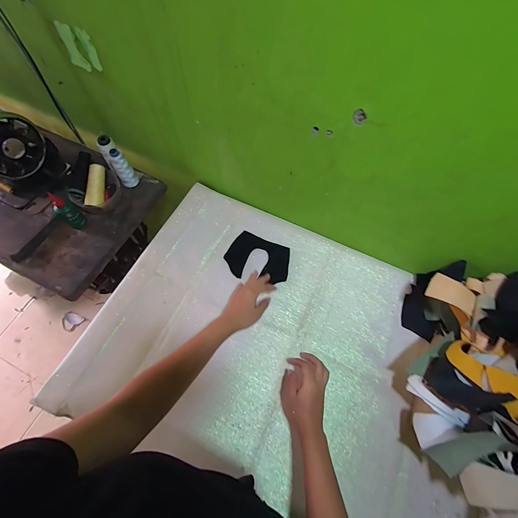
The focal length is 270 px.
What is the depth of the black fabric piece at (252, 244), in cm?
68.1
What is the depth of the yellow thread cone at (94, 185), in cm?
69.4
